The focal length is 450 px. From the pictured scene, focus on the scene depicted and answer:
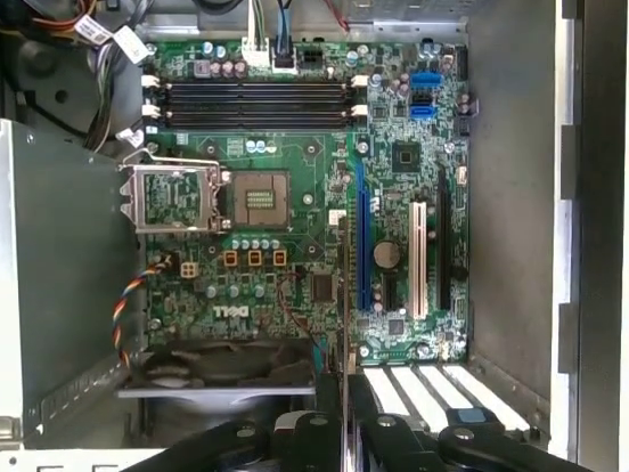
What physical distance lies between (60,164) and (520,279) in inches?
10.61

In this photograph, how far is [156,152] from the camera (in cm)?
33.5

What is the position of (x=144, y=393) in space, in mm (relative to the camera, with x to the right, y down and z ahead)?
(-75, 70, 195)

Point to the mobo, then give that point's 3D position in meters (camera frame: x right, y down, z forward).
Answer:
[288, 267], at (-0.019, 0.024, 0.342)

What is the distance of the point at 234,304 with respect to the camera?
0.34 metres

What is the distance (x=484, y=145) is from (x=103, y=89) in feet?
0.92

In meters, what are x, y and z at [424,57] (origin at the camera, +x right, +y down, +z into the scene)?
(0.083, -0.134, 0.342)

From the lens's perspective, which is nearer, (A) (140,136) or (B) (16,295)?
(B) (16,295)

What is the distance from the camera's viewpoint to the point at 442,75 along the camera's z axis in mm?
342

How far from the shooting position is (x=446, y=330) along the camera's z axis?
34.9 cm

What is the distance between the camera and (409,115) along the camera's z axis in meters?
0.34

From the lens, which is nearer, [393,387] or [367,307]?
[393,387]

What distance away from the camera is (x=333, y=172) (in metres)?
0.34

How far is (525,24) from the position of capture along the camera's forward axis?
267 mm

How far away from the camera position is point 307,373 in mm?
223

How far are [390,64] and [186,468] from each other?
12.50 inches

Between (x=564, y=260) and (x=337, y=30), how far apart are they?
24.6cm

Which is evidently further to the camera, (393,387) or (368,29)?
(368,29)
